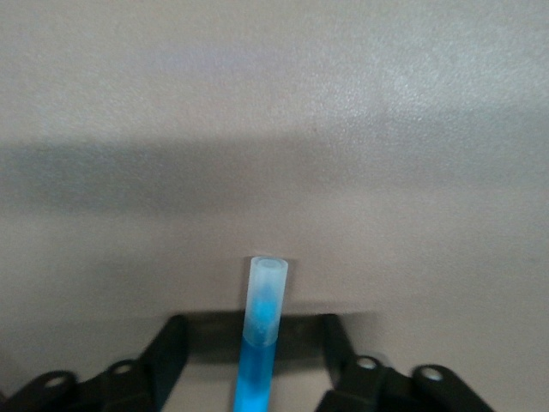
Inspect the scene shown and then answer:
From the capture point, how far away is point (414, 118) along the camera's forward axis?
123mm

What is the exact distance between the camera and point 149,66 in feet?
0.389

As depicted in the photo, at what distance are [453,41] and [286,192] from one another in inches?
3.19

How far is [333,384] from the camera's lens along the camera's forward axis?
12.3 centimetres

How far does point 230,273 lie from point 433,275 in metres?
0.084

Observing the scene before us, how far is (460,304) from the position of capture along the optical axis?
0.461 ft

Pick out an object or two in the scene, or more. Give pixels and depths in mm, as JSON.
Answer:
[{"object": "blue marker", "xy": [262, 344], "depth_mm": 136}]

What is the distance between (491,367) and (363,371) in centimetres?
8.3

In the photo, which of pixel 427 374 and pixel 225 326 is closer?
pixel 427 374

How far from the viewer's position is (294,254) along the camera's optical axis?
13.5 cm

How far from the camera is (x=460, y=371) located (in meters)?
0.148

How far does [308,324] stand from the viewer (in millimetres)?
142

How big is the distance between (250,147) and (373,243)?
0.205 feet

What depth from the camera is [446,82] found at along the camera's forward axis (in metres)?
0.121

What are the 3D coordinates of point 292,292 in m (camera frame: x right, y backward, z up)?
(0.007, -0.139, -0.035)

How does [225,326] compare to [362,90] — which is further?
[225,326]

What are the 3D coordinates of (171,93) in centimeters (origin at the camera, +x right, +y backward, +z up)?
(-3.8, -12.1, 4.2)
